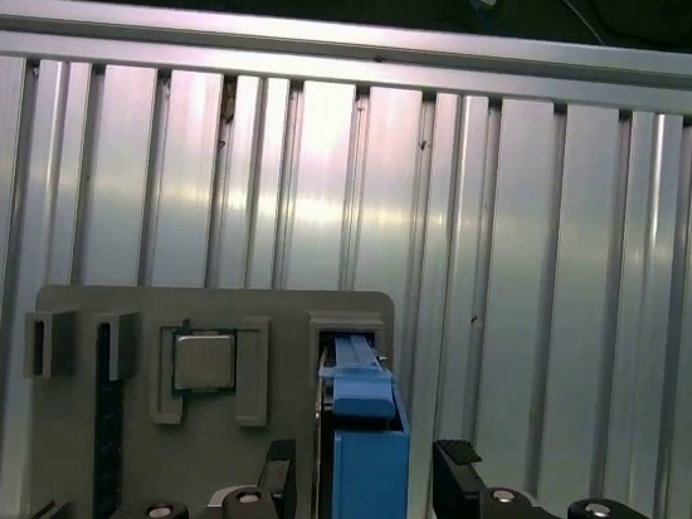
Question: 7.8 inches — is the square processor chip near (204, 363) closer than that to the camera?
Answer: No.

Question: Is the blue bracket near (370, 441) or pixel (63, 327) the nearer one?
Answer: blue bracket near (370, 441)

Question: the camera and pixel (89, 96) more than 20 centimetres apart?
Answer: Yes.

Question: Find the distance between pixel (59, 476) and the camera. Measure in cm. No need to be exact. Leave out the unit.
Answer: 28

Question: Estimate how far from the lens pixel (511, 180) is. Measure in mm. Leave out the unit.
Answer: 303

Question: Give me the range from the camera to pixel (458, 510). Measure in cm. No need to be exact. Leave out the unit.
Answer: 12

